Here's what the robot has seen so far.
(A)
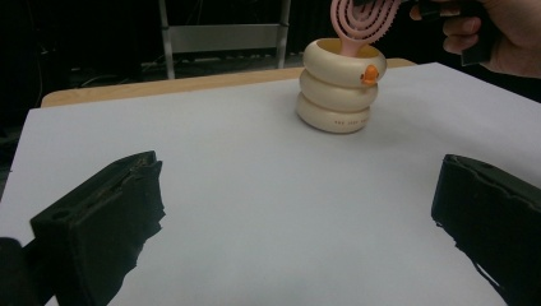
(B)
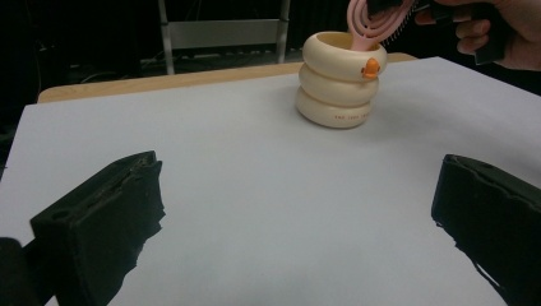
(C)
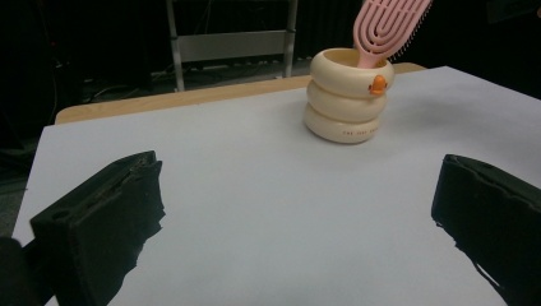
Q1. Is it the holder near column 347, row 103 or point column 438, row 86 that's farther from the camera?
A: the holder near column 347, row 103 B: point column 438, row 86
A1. B: point column 438, row 86

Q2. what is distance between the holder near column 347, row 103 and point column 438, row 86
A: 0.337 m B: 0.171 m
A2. A: 0.337 m

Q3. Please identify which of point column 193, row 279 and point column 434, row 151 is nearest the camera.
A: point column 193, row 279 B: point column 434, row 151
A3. A: point column 193, row 279

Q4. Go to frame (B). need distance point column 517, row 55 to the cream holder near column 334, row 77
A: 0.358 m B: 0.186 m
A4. B: 0.186 m

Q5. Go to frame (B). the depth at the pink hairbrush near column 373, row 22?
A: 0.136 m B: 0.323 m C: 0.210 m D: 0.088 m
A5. B: 0.323 m

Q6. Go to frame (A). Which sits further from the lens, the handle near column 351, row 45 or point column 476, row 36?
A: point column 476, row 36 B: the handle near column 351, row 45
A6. B: the handle near column 351, row 45

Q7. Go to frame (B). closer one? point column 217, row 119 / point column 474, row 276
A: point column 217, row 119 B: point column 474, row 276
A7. B: point column 474, row 276

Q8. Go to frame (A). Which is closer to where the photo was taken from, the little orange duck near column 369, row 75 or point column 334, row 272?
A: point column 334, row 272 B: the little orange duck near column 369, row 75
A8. A: point column 334, row 272

